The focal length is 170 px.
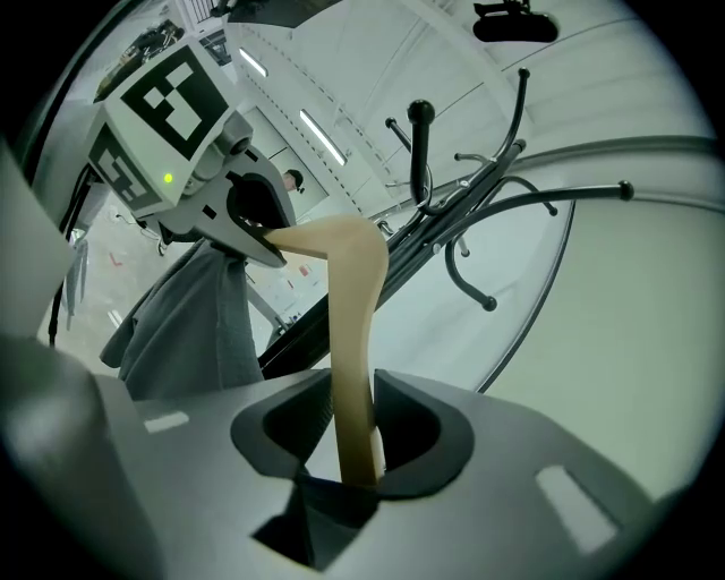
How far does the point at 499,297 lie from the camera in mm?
386

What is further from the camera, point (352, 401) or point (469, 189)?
point (469, 189)

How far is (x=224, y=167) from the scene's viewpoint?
101 mm

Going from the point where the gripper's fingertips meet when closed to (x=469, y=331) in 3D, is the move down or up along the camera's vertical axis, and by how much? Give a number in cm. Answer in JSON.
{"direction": "down", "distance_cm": 5.6}

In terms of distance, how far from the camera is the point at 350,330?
10.5cm

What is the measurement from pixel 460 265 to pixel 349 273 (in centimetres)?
61.6

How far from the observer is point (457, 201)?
187 millimetres

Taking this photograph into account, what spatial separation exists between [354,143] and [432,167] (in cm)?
131.4

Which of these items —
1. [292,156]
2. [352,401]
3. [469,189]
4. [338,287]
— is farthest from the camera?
[292,156]

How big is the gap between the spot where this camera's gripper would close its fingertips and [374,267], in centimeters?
6.8

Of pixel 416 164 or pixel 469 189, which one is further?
pixel 469 189

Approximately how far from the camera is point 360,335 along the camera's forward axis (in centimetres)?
10.3

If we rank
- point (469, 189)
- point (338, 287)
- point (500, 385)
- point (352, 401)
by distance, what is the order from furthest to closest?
point (500, 385) > point (469, 189) > point (338, 287) > point (352, 401)

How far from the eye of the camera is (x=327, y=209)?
13.667 feet

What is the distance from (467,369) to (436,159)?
2145 millimetres

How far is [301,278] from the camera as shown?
181.5cm

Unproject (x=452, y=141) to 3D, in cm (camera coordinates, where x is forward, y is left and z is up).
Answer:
(127.2, -89.8, 145.0)

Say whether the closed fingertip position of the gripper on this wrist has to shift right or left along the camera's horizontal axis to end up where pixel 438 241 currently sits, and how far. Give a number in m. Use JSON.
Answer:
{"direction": "right", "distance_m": 0.094}

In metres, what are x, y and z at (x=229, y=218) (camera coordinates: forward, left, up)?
(0.113, 0.108, 0.056)

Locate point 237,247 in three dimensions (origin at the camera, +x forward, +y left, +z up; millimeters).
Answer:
(123, 105, 33)

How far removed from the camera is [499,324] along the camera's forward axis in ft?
1.233

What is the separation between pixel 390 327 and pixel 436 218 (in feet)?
1.482

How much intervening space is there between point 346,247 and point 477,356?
1.446 feet

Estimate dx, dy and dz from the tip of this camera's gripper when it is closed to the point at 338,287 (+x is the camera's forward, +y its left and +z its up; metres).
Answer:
(0.009, 0.009, 0.053)

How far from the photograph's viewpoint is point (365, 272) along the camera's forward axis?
115 mm

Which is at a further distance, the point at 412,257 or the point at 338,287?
the point at 412,257

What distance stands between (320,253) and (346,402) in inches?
4.23
